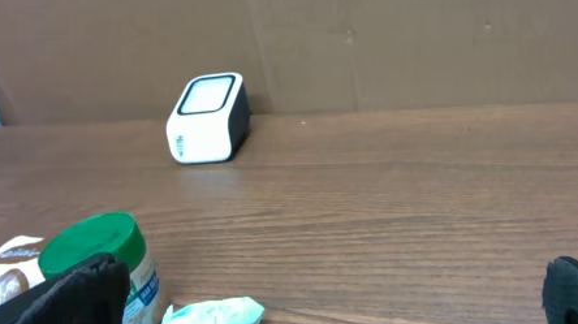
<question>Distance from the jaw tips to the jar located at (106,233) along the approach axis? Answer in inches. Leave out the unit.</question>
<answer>6.9</answer>
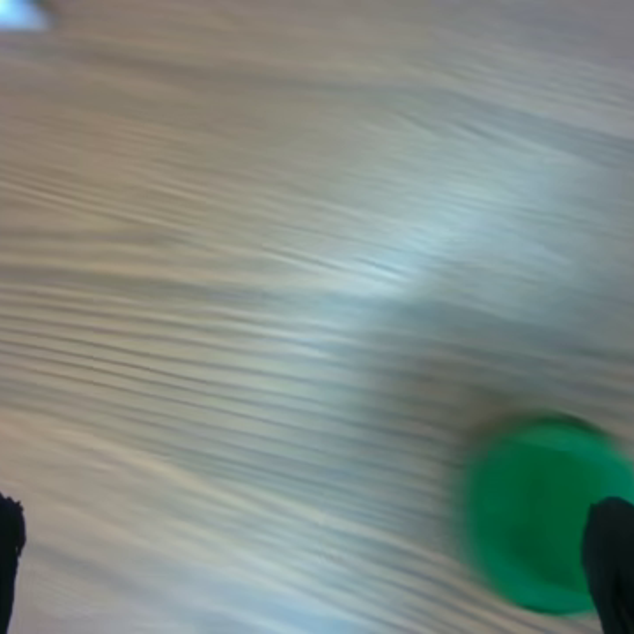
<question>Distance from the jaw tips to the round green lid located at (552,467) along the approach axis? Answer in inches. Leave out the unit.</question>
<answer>3.3</answer>
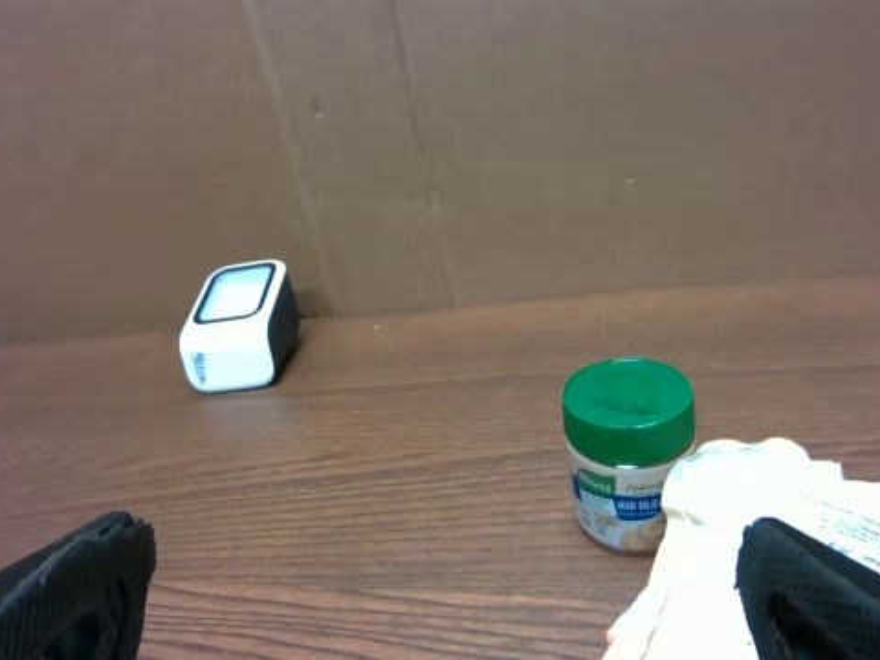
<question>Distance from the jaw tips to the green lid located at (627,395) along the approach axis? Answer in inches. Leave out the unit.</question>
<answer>7.5</answer>
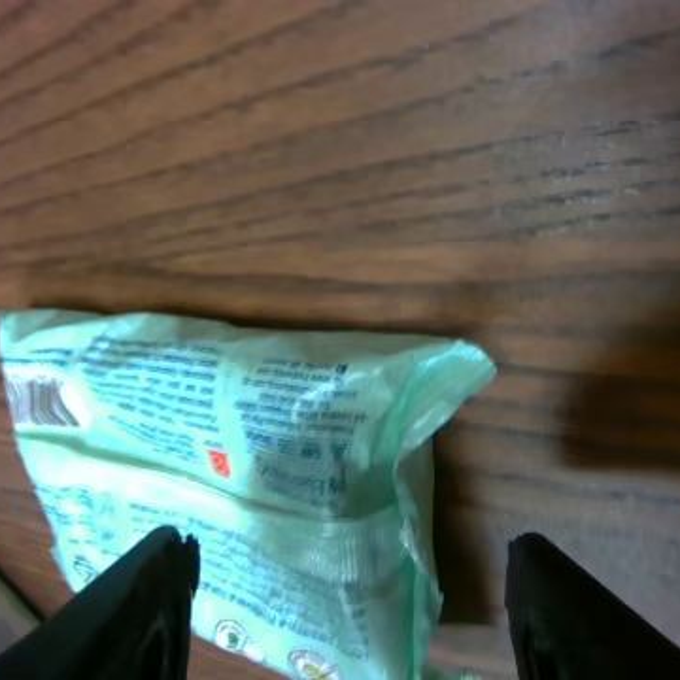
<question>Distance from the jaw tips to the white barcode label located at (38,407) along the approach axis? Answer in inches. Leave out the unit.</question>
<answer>2.1</answer>
